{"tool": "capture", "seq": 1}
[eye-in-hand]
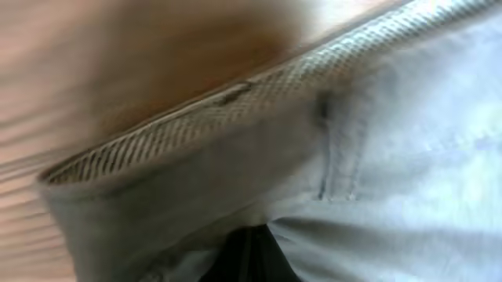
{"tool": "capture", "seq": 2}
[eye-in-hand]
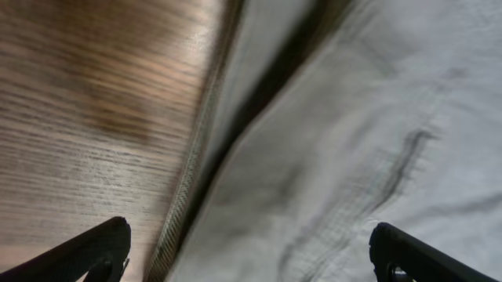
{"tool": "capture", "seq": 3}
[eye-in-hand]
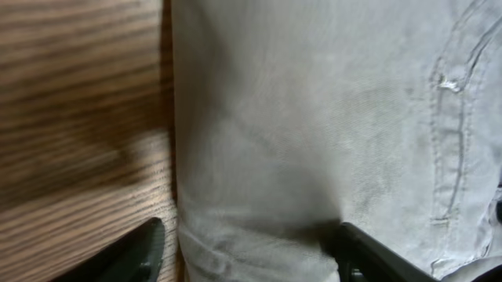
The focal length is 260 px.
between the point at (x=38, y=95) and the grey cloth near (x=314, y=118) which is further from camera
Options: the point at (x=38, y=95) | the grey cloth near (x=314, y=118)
the grey cloth near (x=314, y=118)
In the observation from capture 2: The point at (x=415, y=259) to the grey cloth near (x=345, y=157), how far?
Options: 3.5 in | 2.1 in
3.5 in
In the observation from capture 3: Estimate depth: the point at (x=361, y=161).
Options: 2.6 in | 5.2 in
5.2 in
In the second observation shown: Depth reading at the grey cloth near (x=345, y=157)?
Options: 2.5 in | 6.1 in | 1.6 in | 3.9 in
6.1 in
